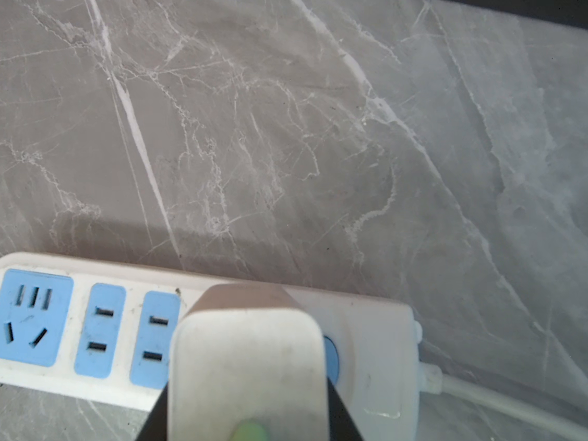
(1) How far apart, point to point, are the white-and-blue power strip at (32,323) and the white charger block at (248,367)?
[A] 25.9 centimeters
[B] 2.8 centimeters
[C] 12.3 centimeters
[D] 5.9 centimeters
Solution: C
(2) How far apart, point to point, are the surface at (190,228) and the surface at (389,440)?
[A] 8.5 centimeters
[B] 11.9 centimeters
Solution: B
(3) How far apart, point to point, are the surface at (326,322) and the surface at (345,23)?
[A] 15.9 centimeters
[B] 26.1 centimeters
[C] 42.8 centimeters
Solution: A
(4) How far apart, point to point, are the surface at (62,164) and the surface at (105,400)?
[A] 24.9 centimeters
[B] 12.1 centimeters
Solution: B
(5) Which one is closer to the lens, the white charger block at (248,367) or the white-and-blue power strip at (32,323), in this image?
[A] the white-and-blue power strip
[B] the white charger block
Solution: B
(6) Please report how much more distance separates the camera from the surface at (185,249) than from the surface at (326,322).
[A] 6.0 centimeters
[B] 3.2 centimeters
Solution: B
